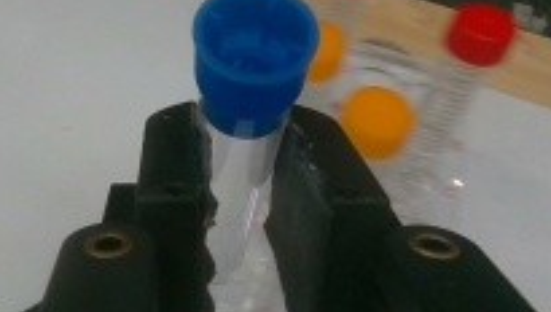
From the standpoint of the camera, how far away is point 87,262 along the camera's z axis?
0.216 ft

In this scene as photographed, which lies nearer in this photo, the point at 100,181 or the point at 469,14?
the point at 469,14

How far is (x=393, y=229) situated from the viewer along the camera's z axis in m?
0.080

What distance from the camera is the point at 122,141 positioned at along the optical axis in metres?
0.306

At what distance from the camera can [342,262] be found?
8.0cm

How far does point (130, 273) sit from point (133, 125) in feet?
0.848

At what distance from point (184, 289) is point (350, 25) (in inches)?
6.92

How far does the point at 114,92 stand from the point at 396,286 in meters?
0.282

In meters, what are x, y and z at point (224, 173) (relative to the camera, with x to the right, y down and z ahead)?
(-0.008, 0.003, 0.092)

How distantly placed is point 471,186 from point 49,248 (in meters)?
0.215

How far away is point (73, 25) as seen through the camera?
35.8 centimetres

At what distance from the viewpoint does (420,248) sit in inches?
3.00

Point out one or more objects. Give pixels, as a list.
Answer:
- blue-capped tube [251, 125]

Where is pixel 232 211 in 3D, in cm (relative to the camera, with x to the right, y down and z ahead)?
(-0.7, 0.9, 9.6)

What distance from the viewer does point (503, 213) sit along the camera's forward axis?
12.45 inches

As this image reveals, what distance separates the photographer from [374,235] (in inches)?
3.15

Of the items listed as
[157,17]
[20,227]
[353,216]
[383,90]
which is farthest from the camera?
[157,17]

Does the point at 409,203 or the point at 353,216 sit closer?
the point at 353,216
